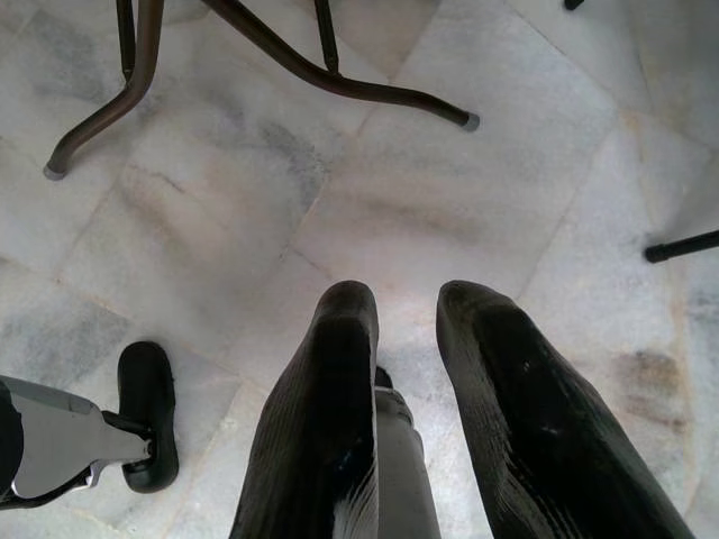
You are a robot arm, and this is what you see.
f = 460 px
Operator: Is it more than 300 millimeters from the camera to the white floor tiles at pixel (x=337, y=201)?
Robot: Yes.
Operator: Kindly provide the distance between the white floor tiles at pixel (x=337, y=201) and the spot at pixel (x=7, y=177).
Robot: The actual distance between the white floor tiles at pixel (x=337, y=201) and the spot at pixel (x=7, y=177) is close to 506 millimeters.
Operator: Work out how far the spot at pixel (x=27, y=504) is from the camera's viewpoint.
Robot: From the lens, the spot at pixel (x=27, y=504) is about 385 millimeters away.
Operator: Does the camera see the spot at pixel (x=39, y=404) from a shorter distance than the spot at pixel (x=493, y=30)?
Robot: Yes.
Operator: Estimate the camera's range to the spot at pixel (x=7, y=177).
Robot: From where the picture was taken, the spot at pixel (x=7, y=177) is about 690 millimeters away.
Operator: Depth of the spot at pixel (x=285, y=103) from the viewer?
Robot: Judging by eye, the spot at pixel (x=285, y=103) is 704 millimeters from the camera.
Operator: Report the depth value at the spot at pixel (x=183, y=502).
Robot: The spot at pixel (x=183, y=502) lies at roughly 624 millimeters from the camera.
